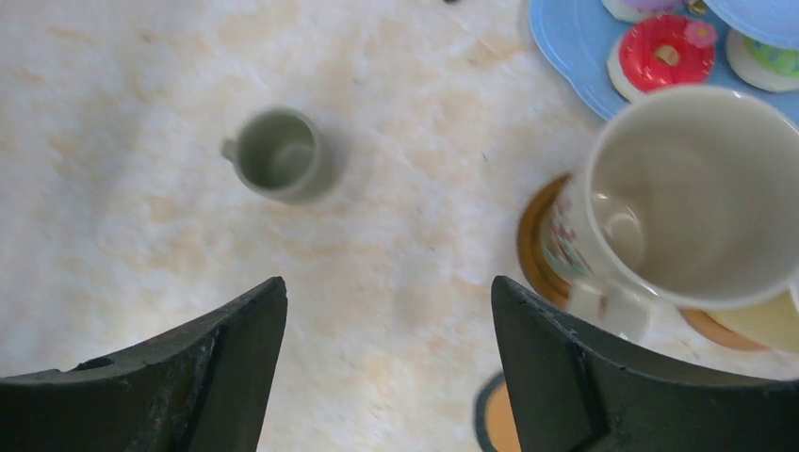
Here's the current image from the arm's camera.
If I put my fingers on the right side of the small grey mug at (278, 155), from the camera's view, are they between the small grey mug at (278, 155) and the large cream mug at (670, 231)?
Yes.
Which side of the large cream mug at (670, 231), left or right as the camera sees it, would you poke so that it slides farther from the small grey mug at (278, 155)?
Left.
